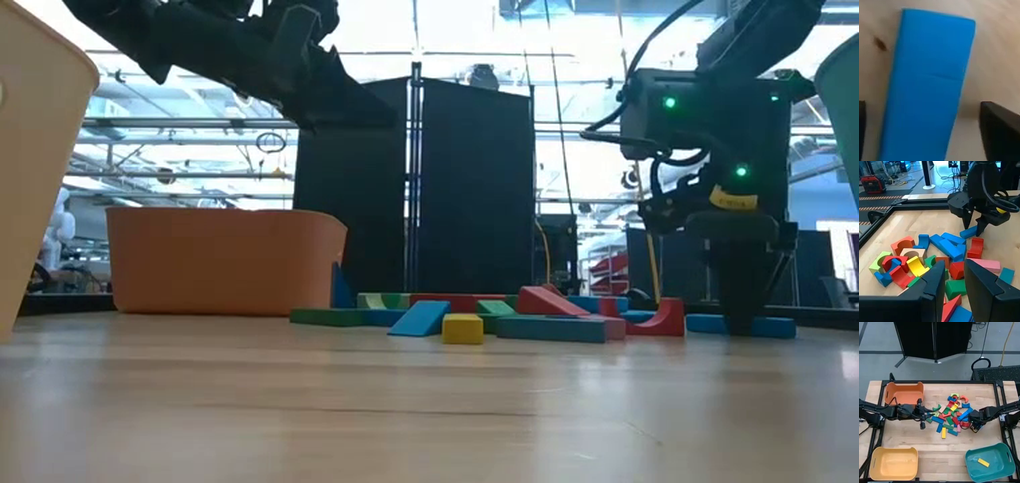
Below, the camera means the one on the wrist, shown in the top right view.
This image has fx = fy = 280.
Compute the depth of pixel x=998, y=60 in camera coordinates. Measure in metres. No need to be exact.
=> 0.11 m.
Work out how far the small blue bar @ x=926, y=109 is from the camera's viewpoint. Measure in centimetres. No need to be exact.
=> 10 cm.
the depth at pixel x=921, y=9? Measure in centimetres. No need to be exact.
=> 10 cm.
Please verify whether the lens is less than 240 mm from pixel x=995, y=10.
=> Yep.
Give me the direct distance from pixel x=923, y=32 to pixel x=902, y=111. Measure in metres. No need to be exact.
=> 0.03 m.
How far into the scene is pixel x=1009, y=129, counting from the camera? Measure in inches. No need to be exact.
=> 3 in.
